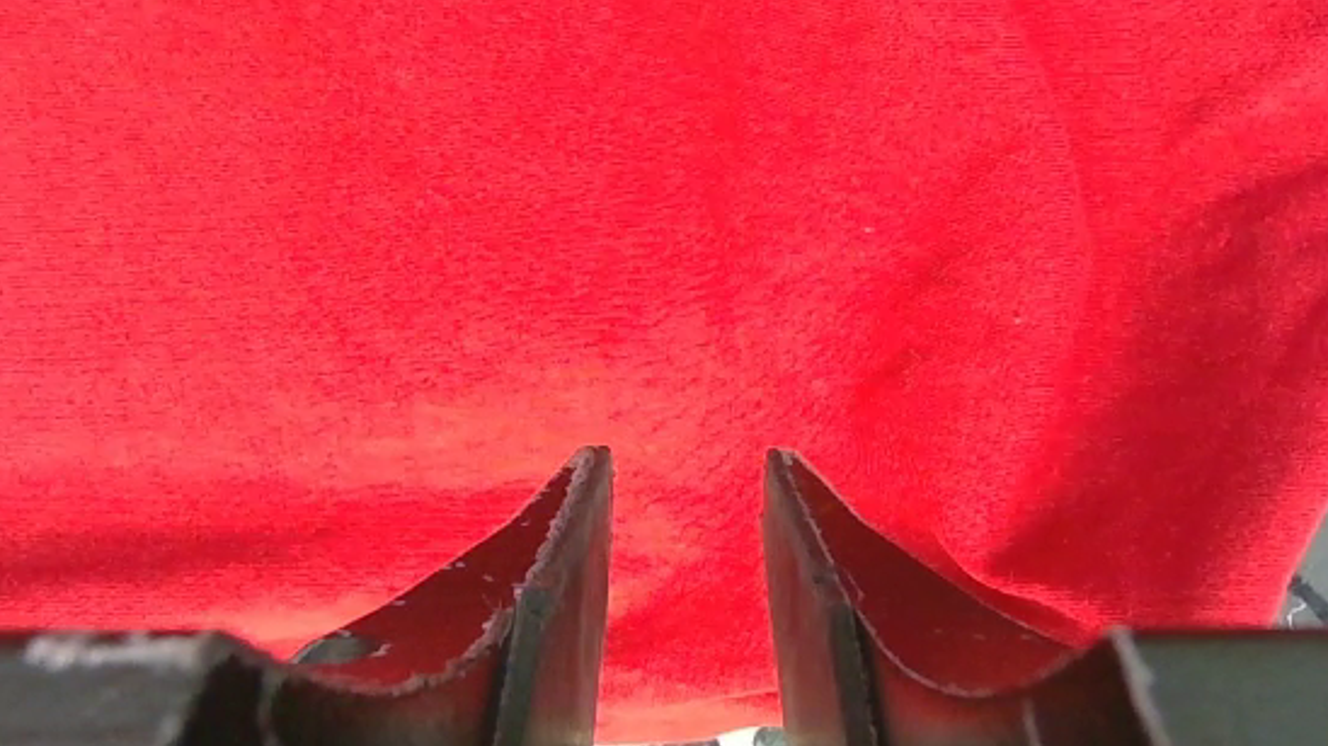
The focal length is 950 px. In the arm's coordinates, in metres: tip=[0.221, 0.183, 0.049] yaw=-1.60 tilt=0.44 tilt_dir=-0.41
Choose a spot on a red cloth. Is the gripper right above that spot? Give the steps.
Red cloth: at (946, 127)
Going straight down, the gripper lands at: (651, 361)
Offset right in the image ~ 0.052 m
Offset up in the image ~ 0.045 m
Image right, in the arm's axes = (cos(yaw), sin(yaw)) = (cos(-1.60), sin(-1.60)) = (-0.029, -1.000)
Image up, in the arm's axes = (-sin(yaw), cos(yaw)) = (1.000, -0.029)
Move = offset right * image right + offset up * image up = 0.052 * (-0.029, -1.000) + 0.045 * (1.000, -0.029) = (0.043, -0.053) m
New position = tip + move = (0.221, 0.183) + (0.043, -0.053) = (0.264, 0.130) m
Distance to move = sqrt(0.043**2 + (-0.053)**2) = 0.068 m
Lined up (within 0.02 m)? 0.068 >= 0.02, so no
